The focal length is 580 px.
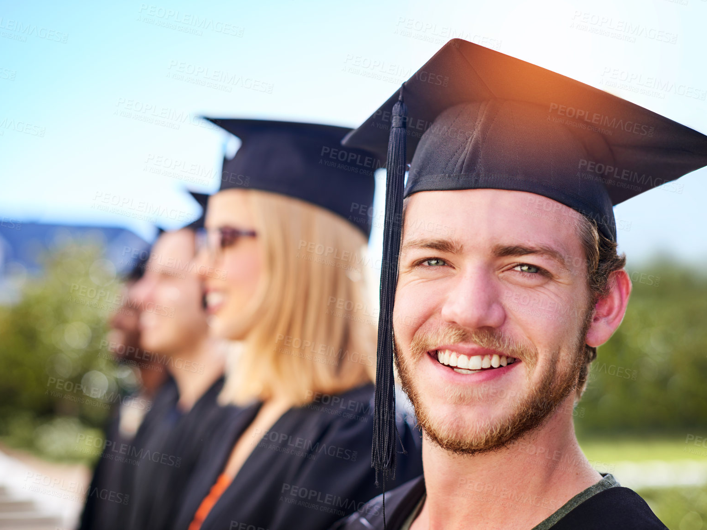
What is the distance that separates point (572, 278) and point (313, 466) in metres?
1.45

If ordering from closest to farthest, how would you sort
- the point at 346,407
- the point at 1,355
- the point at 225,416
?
the point at 346,407 < the point at 225,416 < the point at 1,355

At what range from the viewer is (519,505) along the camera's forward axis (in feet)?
5.09

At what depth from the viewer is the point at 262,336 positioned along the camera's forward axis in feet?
9.74

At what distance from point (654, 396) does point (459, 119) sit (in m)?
19.0

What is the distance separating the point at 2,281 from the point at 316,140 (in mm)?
18117

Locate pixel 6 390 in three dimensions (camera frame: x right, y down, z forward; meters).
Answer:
(-9.88, 3.58, 16.53)

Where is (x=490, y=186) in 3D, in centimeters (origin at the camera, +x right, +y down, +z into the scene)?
(36, -21, 153)

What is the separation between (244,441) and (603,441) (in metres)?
17.4

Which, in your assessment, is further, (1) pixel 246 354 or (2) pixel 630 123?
(1) pixel 246 354

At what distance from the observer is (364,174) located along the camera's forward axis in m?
3.11

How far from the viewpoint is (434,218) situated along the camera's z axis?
1573mm

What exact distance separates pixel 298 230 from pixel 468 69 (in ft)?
4.94

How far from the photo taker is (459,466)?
160 centimetres

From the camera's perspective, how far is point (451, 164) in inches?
64.5

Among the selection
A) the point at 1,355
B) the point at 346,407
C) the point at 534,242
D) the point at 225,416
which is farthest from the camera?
the point at 1,355

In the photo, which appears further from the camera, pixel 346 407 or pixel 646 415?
pixel 646 415

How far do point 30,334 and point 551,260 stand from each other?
61.8ft

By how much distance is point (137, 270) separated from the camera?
6133 millimetres

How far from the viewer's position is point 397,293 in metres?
1.67

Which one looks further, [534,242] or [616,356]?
[616,356]

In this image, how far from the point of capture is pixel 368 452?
2.50m

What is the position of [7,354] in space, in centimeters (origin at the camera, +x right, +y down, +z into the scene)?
(-992, 258, 1664)
